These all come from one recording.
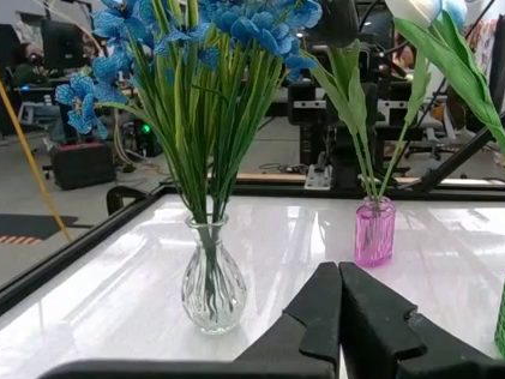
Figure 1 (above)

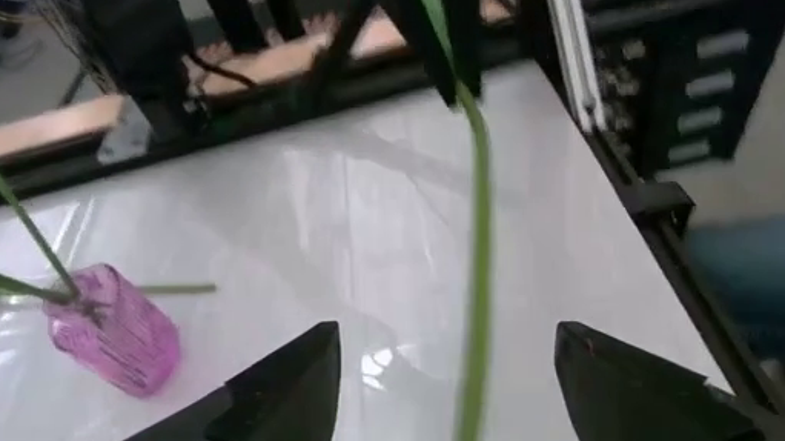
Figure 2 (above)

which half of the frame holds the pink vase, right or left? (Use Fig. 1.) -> right
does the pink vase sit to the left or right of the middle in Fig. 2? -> left
